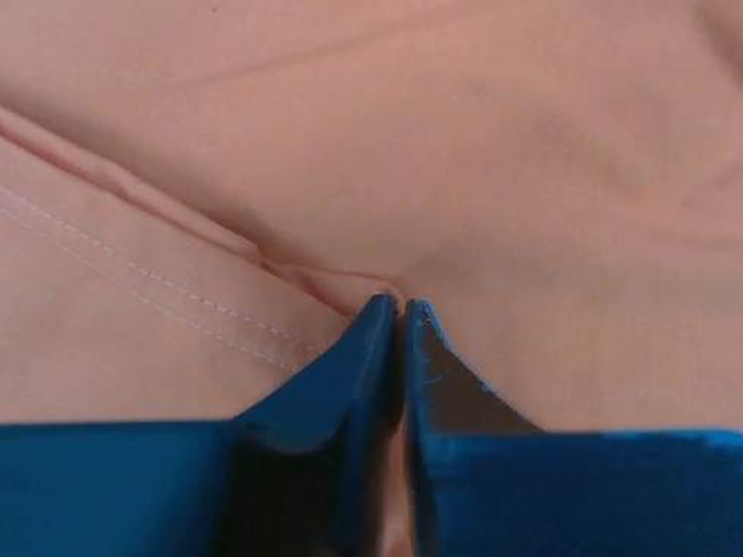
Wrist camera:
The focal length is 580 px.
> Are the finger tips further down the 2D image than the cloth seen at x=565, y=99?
yes
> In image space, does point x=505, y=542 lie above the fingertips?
no
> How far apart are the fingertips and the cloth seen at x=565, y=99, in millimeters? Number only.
72
